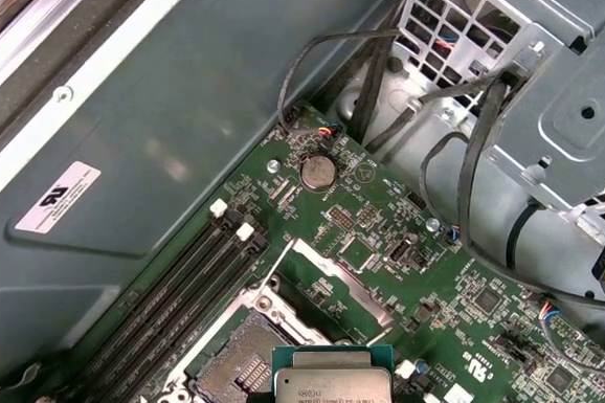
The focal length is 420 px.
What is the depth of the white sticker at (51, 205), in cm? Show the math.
Real size ≈ 3.0 cm
Endpoints: (28, 231), (89, 166)
Size in pixels = √((89 − 28)² + (231 − 166)²) = 89 px
Distance = focal length × real size ÷ size in pixels = 420 × 3.0 ÷ 89 = 14.2 cm
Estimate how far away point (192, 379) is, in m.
0.236
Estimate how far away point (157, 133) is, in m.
0.162
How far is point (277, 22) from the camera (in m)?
0.176
